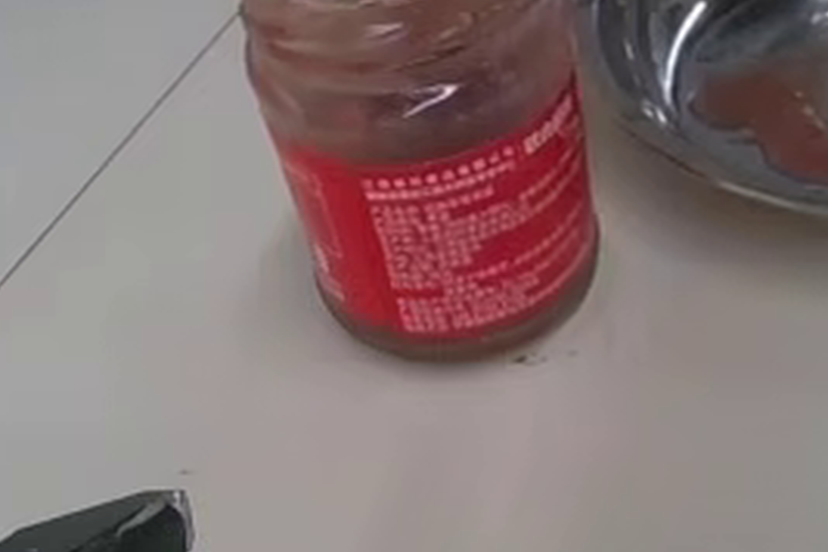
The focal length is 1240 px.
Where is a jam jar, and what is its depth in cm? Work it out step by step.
Location: (423, 116)
Opposite edges: (267, 128), (576, 77)
Span in pixels = √((576 − 267)² + (128 − 77)²) = 313 px
True span ≈ 5.4 cm
Distance = focal length × true span ÷ span in pixels = 1240 × 5.4 ÷ 313 = 21.4 cm
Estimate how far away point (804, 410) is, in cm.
22.4
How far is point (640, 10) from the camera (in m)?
0.285
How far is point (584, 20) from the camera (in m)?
0.275
